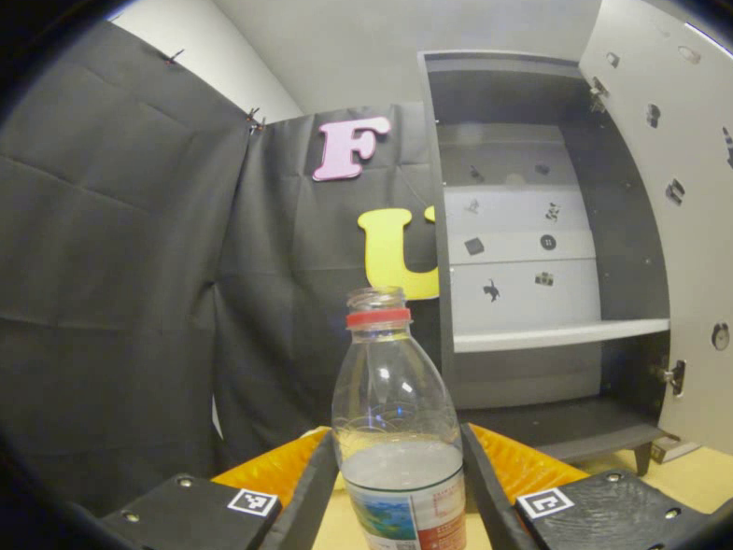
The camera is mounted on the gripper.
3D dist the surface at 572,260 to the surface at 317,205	81.4 cm
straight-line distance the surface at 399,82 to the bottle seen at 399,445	284.1 cm
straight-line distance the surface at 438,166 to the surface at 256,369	89.7 cm
